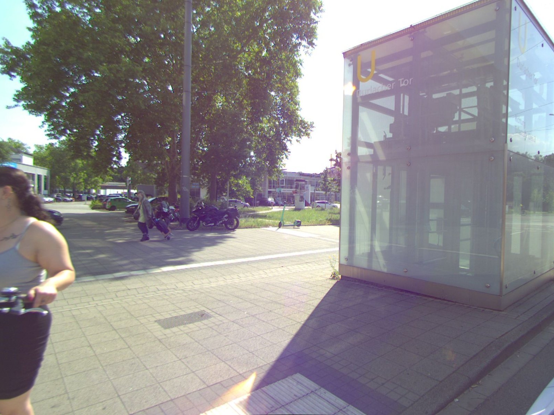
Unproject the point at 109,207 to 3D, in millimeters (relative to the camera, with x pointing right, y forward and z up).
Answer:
(-18867, 39812, 37)

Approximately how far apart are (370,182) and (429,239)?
1403 millimetres

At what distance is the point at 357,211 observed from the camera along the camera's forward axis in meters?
6.26

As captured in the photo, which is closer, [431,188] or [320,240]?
[431,188]

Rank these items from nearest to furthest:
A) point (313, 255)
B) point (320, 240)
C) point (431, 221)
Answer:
point (431, 221)
point (313, 255)
point (320, 240)

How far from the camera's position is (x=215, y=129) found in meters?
17.1

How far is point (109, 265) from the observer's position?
24.0 ft

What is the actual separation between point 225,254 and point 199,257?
0.69 meters

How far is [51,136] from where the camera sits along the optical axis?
2686 cm

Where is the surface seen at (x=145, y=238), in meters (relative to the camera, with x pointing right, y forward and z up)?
(-4.07, 10.92, -0.91)

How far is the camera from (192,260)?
8074 millimetres

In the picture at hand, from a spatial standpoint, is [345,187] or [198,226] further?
[198,226]

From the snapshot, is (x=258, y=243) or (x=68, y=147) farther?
(x=68, y=147)

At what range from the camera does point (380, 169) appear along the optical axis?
5.88 m

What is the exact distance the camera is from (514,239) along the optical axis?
179 inches

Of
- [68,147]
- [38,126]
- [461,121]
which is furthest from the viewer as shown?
[38,126]

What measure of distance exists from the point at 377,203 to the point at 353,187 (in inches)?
22.5

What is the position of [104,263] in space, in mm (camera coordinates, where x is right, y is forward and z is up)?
(-3697, 7576, -1151)

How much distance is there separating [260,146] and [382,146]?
30982 millimetres

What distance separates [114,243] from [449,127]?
915 cm

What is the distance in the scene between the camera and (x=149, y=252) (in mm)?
8826

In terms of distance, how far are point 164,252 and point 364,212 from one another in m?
5.21

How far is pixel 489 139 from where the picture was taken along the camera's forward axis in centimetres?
454
